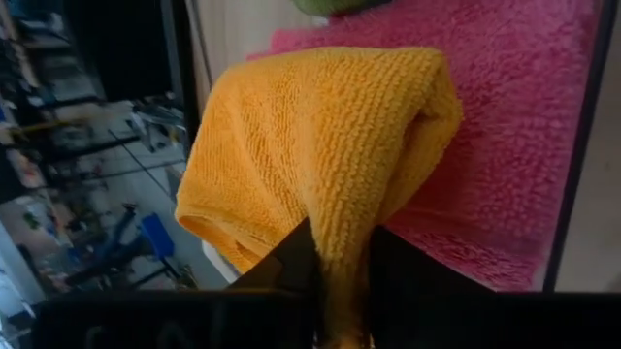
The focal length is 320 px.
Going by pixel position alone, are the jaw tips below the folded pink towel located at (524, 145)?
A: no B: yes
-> B
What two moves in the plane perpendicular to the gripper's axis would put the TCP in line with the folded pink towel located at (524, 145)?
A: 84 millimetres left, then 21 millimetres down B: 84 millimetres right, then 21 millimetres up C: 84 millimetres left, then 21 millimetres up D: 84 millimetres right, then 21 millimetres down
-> B
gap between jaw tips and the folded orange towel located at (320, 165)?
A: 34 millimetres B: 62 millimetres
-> A
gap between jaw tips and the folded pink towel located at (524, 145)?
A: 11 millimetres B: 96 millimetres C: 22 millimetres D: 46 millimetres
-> B
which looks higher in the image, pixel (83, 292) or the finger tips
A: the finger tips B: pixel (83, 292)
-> A
